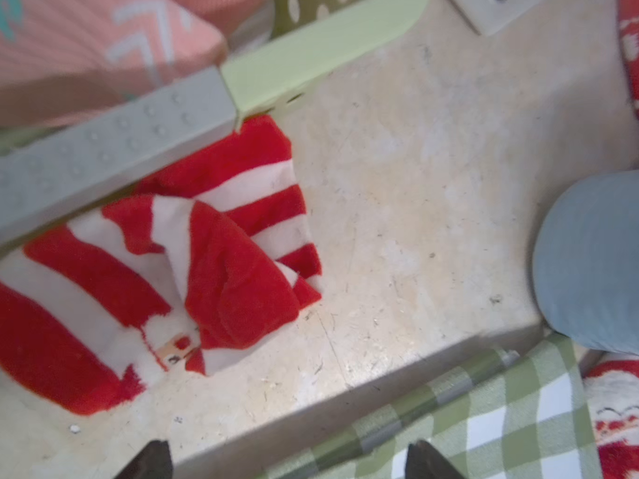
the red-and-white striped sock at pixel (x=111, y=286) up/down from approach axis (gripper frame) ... Up by 1.1 in
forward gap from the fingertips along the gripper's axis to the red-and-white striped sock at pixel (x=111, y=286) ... 1.8 in
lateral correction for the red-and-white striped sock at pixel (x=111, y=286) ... Left
